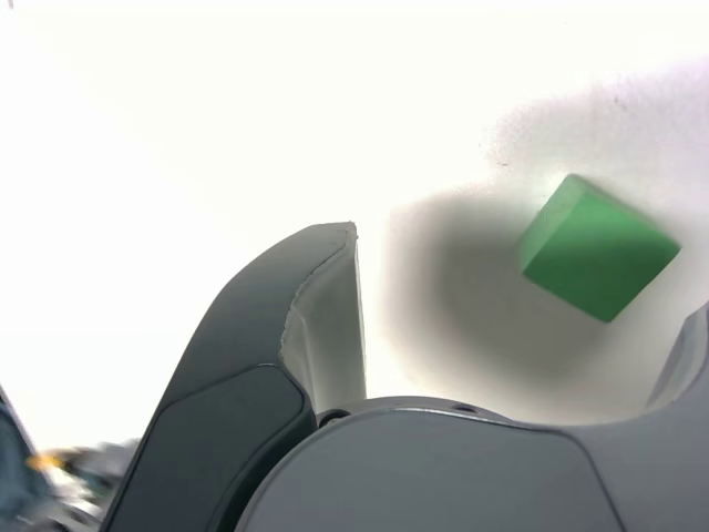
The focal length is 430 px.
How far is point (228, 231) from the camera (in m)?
0.257
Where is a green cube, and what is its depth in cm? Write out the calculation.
Position in the image: (597, 249)
Opposite edges: (539, 213), (642, 288)
Size in pixels = √((642 − 539)² + (288 − 213)²) = 127 px
Actual size ≈ 5.1 cm
Distance = focal length × actual size ÷ size in pixels = 430 × 5.1 ÷ 127 = 17.3 cm
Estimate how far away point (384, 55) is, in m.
0.194
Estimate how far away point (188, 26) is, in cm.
21.8
